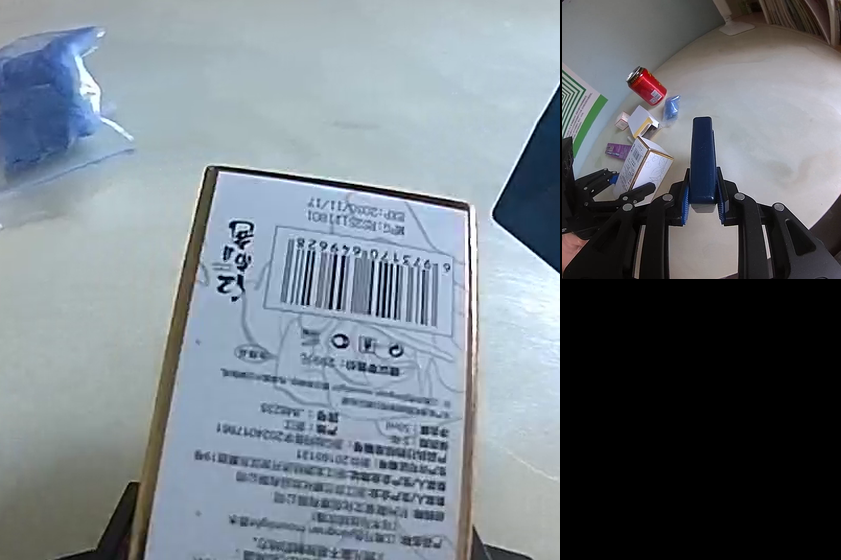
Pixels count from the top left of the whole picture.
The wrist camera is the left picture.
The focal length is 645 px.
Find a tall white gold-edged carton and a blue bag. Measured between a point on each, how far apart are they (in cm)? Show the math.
Tall white gold-edged carton: pixel (309, 492), depth ≈ 8.7 cm
Blue bag: pixel (47, 88), depth ≈ 19.2 cm
Difference across the image ≈ 13.7 cm
Depth difference = 19.2 − 8.7 = 10.5 cm
Straight-line distance = √(difference across the image² + depth difference²) = √(13.7² + 10.5²) = 17.3 cm
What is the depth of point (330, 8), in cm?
25.9
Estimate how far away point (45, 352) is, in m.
0.176
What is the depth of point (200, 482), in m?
0.086
